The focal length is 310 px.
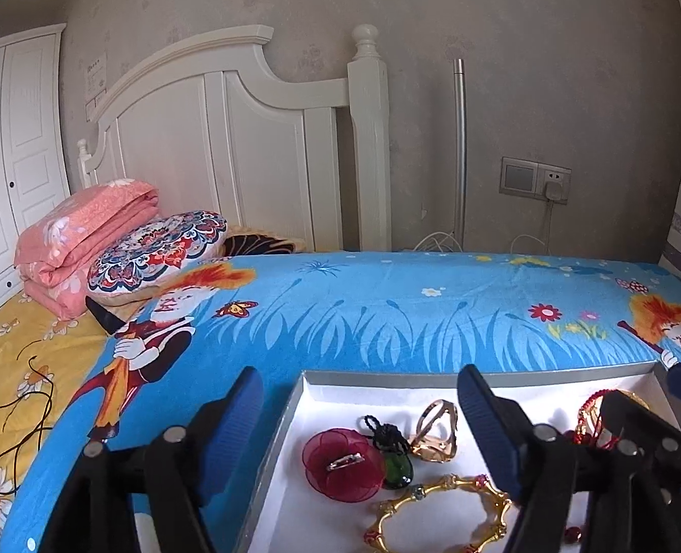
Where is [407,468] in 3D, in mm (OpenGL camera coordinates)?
(37, -109, -152)

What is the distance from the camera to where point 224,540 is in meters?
0.12

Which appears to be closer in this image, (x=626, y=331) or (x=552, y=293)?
(x=626, y=331)

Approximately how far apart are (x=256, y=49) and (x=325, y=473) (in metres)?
0.89

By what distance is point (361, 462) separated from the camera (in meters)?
0.15

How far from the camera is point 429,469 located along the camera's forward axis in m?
0.15

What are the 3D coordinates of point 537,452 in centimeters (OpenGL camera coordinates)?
(5.0, -4.5, -5.9)

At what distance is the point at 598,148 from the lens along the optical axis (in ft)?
1.62

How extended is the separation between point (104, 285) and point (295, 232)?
0.52 metres

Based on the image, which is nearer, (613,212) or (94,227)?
(613,212)

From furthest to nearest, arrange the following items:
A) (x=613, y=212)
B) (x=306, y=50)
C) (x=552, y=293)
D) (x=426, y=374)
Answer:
(x=306, y=50) → (x=613, y=212) → (x=552, y=293) → (x=426, y=374)

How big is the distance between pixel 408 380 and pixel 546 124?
2.216ft

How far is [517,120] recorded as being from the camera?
21.93 inches

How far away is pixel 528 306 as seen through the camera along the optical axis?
0.29 meters

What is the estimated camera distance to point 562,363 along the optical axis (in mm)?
213

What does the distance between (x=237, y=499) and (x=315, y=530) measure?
0.05 meters

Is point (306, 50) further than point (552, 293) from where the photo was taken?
Yes

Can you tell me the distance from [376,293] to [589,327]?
0.783ft

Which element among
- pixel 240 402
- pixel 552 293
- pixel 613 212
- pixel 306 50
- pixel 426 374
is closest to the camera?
pixel 240 402

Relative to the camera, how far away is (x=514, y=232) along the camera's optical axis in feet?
2.21

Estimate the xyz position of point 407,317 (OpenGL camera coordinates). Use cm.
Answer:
(6.5, -4.0, -29.7)

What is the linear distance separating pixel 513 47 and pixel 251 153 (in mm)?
713

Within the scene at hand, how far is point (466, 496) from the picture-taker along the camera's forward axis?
0.443 ft
